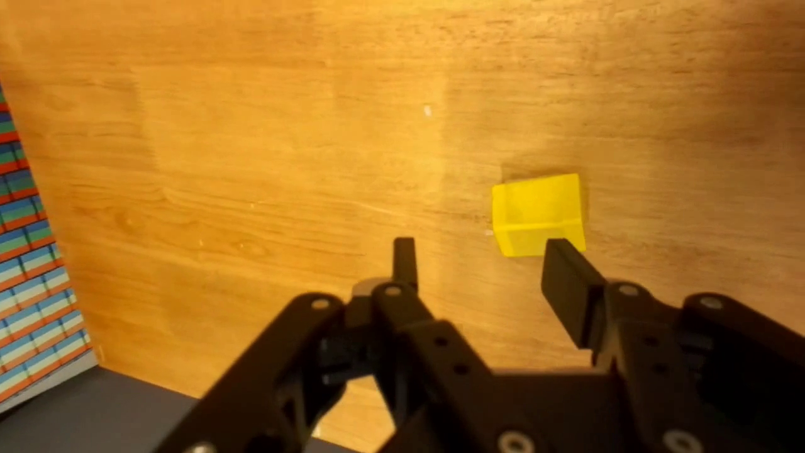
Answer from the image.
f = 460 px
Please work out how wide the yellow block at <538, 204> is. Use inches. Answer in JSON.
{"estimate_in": 1.8}
